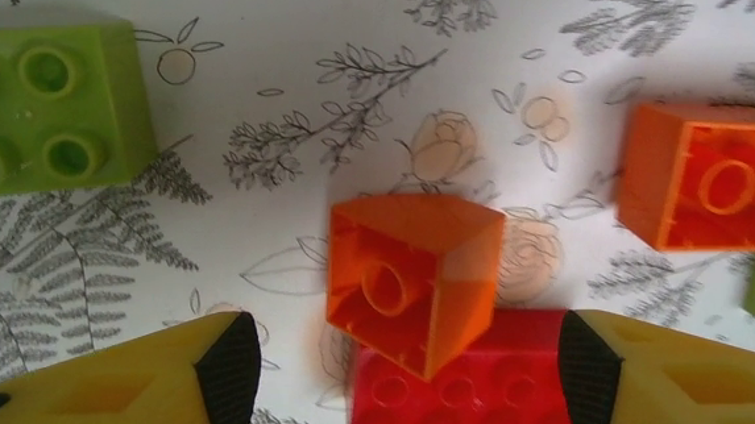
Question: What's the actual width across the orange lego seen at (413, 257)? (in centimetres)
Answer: roughly 4.0 cm

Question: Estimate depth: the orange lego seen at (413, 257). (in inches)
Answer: roughly 4.3 in

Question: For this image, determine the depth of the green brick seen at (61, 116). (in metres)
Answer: roughly 0.096 m

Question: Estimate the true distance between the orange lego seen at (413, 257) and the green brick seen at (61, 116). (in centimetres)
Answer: roughly 7.4 cm

